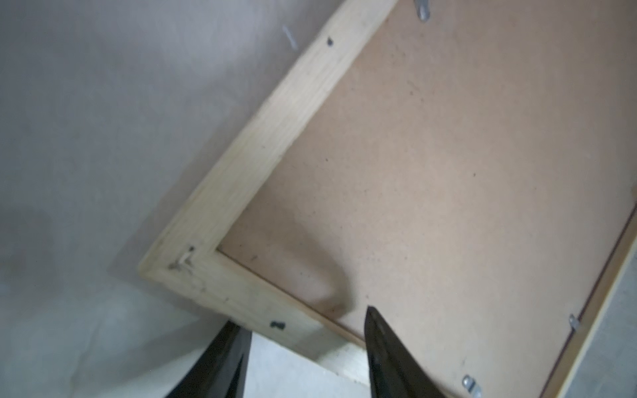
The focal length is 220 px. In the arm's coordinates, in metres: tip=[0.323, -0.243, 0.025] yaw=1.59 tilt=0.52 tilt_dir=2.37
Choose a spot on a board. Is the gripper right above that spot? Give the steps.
Board: at (430, 173)
Spot straight below the gripper: (305, 321)
Gap right in the image ≈ 0.069 m
Gap up in the image ≈ 0.057 m
Image right, in the arm's axes = (cos(yaw), sin(yaw)) = (cos(1.59), sin(1.59)) = (-0.019, 1.000)
Image up, in the arm's axes = (-sin(yaw), cos(yaw)) = (-1.000, -0.019)
Move = gap right * image right + gap up * image up = 0.069 * (-0.019, 1.000) + 0.057 * (-1.000, -0.019) = (-0.058, 0.068) m
Goal = tip + move = (0.323, -0.243) + (-0.058, 0.068) = (0.265, -0.175) m
Distance to move = sqrt((-0.058)^2 + 0.068^2) = 0.089 m
Lined up (within 0.02 m)? 0.089 >= 0.02, so no
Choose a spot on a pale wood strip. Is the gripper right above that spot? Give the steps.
Pale wood strip: at (276, 138)
Spot straight below the gripper: (305, 321)
Gap right in the image ≈ -0.012 m
Gap up in the image ≈ 0.070 m
Image right, in the arm's axes = (cos(yaw), sin(yaw)) = (cos(1.59), sin(1.59)) = (-0.019, 1.000)
Image up, in the arm's axes = (-sin(yaw), cos(yaw)) = (-1.000, -0.019)
Move = gap right * image right + gap up * image up = -0.012 * (-0.019, 1.000) + 0.070 * (-1.000, -0.019) = (-0.070, -0.013) m
Goal = tip + move = (0.323, -0.243) + (-0.070, -0.013) = (0.253, -0.256) m
Distance to move = sqrt((-0.070)^2 + (-0.013)^2) = 0.071 m
Lined up (within 0.02 m)? 0.071 >= 0.02, so no
